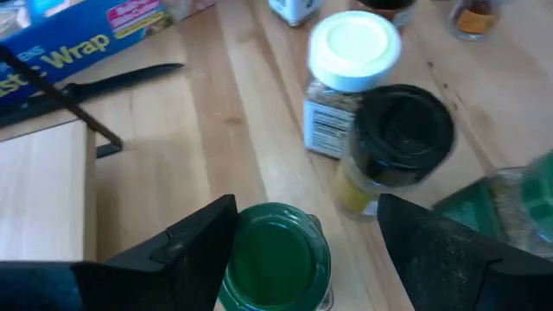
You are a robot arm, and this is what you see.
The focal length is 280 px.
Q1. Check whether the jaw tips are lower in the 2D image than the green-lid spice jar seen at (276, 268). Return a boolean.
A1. False

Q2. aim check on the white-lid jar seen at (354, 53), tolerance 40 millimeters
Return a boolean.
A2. False

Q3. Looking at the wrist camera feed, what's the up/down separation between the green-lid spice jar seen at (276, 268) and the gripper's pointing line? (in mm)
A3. Down: 13 millimeters

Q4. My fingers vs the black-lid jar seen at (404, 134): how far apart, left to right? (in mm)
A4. Right: 45 millimeters

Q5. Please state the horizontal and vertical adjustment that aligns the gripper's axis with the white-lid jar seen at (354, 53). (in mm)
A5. Right: 27 millimeters / up: 57 millimeters

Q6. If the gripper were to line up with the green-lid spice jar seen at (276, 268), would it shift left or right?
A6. Left

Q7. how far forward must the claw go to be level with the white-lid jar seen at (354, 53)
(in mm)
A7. 51 millimeters

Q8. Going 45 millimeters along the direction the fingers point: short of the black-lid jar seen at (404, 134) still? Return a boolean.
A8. False

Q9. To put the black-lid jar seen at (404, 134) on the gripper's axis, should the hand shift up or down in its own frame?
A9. Up

